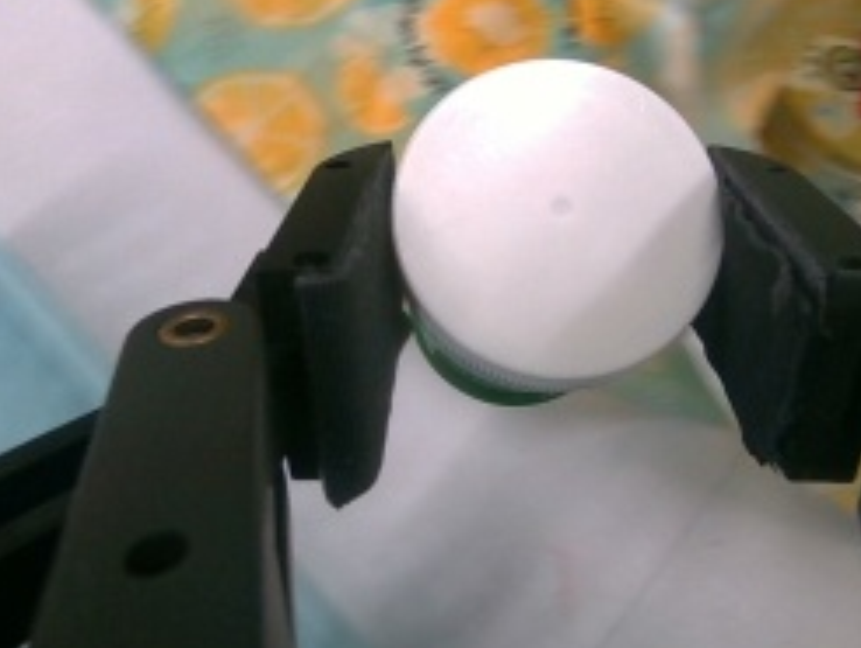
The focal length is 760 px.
the white cap breadth (cm): 4
the white cap distance from viewpoint (cm): 8
